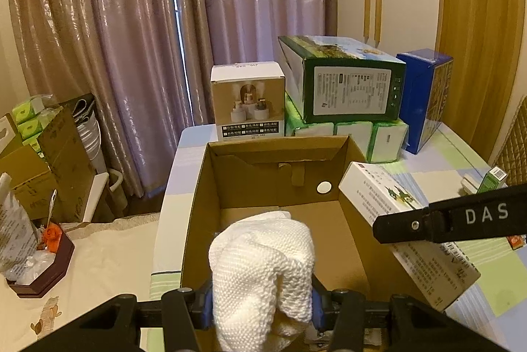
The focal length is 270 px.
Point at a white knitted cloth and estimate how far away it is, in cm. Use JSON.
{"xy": [262, 260], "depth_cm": 11.1}
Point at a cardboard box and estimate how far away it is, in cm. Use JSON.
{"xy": [248, 92], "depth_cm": 45.4}
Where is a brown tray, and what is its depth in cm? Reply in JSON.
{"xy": [54, 273], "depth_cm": 64.8}
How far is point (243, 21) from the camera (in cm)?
113.9
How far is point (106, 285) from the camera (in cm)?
65.8
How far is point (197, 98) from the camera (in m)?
1.360
